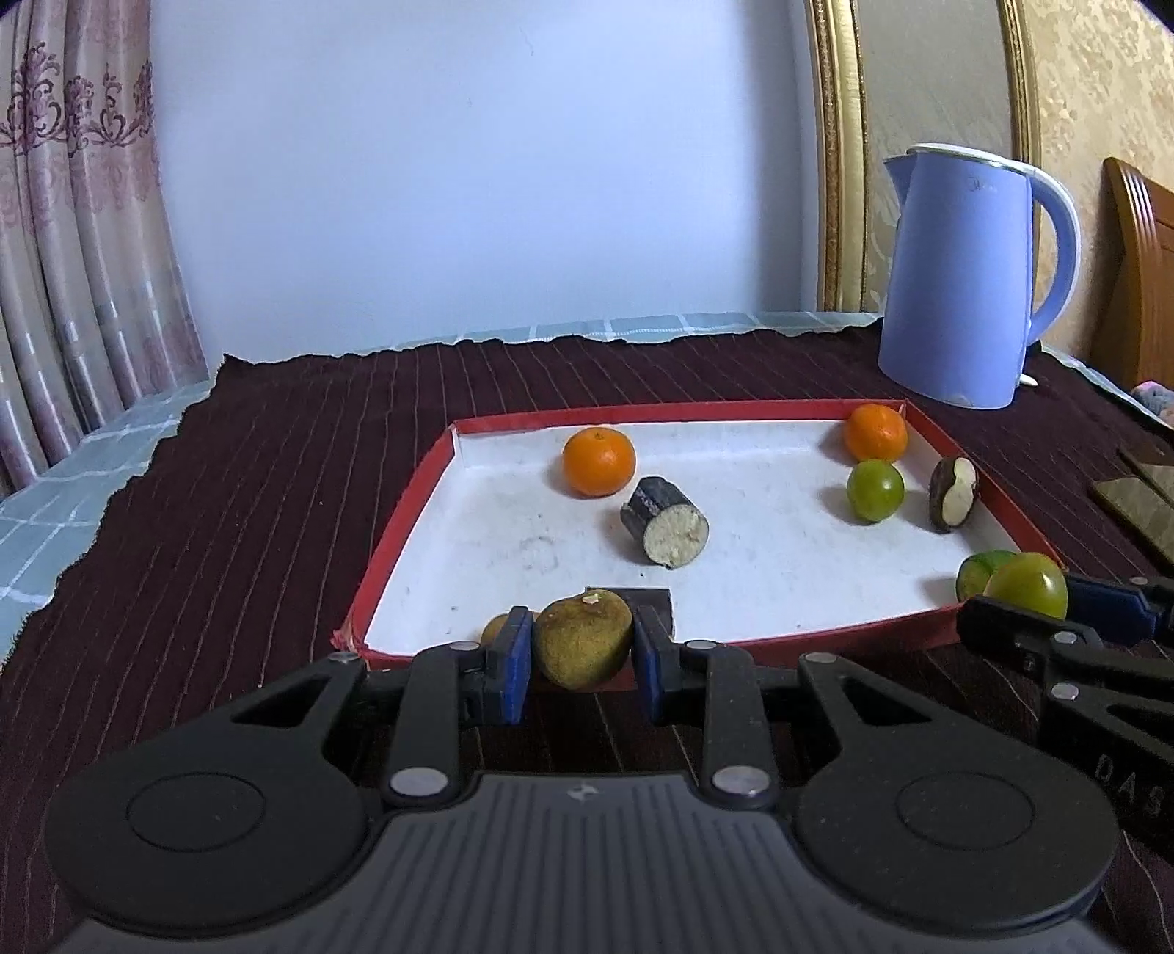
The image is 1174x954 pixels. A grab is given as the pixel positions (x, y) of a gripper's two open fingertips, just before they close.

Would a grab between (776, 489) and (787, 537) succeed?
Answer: No

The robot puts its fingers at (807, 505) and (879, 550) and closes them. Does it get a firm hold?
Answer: No

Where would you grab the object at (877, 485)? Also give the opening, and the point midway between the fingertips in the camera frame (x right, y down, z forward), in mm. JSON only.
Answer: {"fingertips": [[827, 492], [898, 534]], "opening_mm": 50, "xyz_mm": [151, 13, 269]}

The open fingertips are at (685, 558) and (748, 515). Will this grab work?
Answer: No

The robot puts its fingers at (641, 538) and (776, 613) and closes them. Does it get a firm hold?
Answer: No

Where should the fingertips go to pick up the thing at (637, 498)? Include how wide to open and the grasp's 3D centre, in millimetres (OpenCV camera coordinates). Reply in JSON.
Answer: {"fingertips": [[599, 538], [726, 539]], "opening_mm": 63, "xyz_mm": [40, 25, 267]}

